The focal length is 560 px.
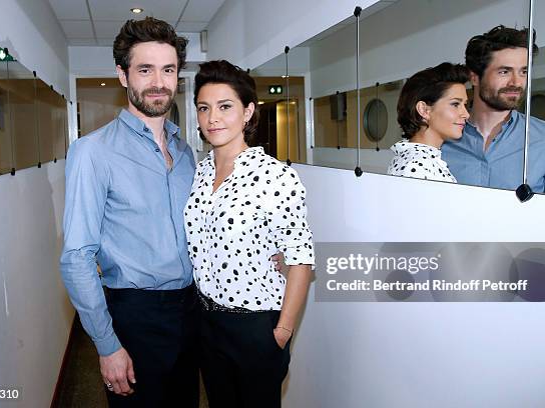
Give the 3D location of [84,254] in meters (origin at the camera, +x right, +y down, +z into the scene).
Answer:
(-0.57, 0.15, 1.66)

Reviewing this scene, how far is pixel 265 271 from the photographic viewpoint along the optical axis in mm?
1809

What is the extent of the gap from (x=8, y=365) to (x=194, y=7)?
3787mm

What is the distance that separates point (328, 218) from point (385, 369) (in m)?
0.72

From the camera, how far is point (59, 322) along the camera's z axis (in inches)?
155

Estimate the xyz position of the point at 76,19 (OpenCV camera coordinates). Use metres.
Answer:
(-1.86, -1.75, 5.22)

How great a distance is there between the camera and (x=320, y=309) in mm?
2455

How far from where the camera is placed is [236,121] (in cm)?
192

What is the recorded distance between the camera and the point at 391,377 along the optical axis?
181 cm

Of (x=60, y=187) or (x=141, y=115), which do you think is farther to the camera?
(x=60, y=187)

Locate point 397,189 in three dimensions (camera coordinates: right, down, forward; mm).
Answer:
(379, -44, 1697)

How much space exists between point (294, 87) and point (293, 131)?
0.74ft

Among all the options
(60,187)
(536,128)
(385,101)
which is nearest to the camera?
(536,128)

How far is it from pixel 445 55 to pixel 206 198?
87 centimetres

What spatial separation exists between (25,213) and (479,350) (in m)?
2.28

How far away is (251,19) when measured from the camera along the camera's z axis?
392 centimetres

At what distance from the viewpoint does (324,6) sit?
236 cm

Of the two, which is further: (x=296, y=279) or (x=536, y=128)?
(x=296, y=279)

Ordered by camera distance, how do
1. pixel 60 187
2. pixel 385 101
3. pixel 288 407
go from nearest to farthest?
pixel 385 101
pixel 288 407
pixel 60 187

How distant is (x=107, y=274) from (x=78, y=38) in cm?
502

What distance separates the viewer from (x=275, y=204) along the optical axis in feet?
5.75

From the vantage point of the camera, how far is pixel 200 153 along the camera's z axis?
665 cm

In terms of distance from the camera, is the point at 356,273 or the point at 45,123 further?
the point at 45,123
